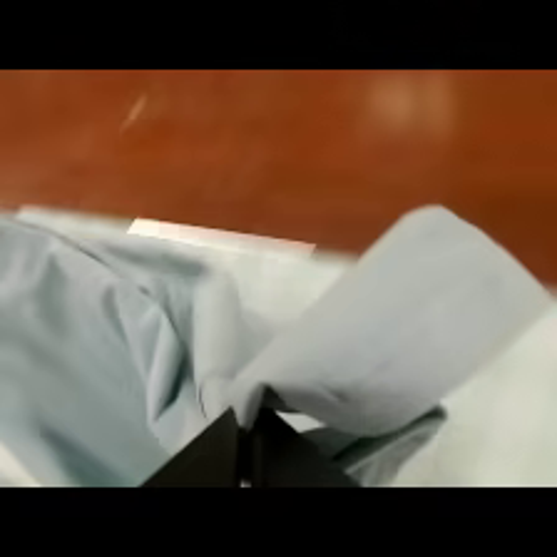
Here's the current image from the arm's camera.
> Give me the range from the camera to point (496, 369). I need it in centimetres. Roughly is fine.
57
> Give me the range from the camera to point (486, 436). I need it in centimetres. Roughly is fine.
54
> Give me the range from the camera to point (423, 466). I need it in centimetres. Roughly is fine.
55
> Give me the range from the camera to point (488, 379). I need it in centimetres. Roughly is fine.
57
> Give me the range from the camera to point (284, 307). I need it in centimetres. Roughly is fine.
68
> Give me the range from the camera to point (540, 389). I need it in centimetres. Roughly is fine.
55
